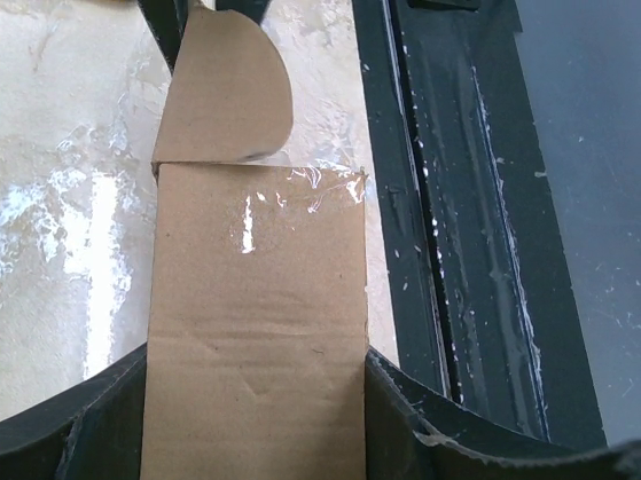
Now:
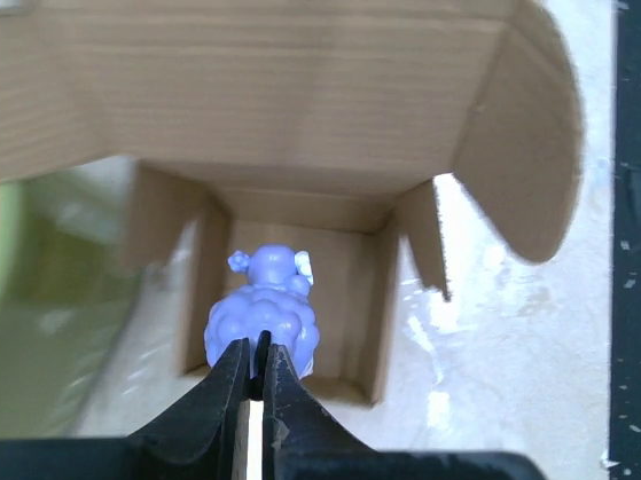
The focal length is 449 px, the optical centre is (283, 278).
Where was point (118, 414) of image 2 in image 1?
out of view
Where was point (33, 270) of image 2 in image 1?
out of view
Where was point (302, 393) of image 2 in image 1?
on the gripper
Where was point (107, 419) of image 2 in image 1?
out of view
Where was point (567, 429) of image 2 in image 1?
hidden
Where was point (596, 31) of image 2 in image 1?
[349, 80]
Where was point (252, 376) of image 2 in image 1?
on the gripper
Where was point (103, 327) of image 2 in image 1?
out of view
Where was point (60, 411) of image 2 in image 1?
out of view
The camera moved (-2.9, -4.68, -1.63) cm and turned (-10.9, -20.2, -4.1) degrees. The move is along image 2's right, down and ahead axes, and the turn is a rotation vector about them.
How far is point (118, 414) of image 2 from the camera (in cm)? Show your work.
In image 1: out of view, so can't triangulate
Estimated depth ≈ 30.5 cm
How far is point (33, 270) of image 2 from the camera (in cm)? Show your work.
In image 1: out of view, so can't triangulate
Estimated depth ≈ 15.7 cm
